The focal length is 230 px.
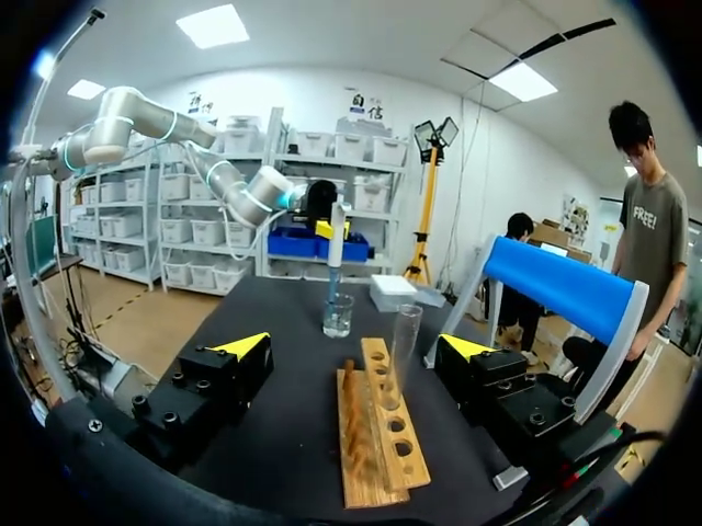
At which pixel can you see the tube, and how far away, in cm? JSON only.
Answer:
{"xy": [404, 340], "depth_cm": 18.4}

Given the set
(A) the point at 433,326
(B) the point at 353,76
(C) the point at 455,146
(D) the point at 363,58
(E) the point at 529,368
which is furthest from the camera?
(C) the point at 455,146

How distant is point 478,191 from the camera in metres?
2.518

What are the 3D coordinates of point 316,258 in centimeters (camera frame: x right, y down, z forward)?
(-32.6, 1.0, 191.7)

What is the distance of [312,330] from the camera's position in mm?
494

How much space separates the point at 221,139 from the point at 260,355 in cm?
226.2

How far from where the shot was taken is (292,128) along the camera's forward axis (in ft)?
6.874

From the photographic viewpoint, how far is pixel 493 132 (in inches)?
92.32

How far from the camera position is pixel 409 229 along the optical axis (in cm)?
251.3

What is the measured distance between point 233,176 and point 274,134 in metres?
1.341

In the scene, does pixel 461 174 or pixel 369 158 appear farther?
pixel 461 174

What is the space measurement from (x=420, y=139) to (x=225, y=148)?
6.040ft

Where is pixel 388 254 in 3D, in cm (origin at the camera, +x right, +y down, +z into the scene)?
(34.0, -2.1, 235.4)

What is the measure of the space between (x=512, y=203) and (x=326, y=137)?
258.1 centimetres

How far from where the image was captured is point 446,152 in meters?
2.360

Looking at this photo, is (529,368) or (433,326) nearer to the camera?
(433,326)

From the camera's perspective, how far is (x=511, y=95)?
1.736 metres

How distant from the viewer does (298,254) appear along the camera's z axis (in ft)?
6.197
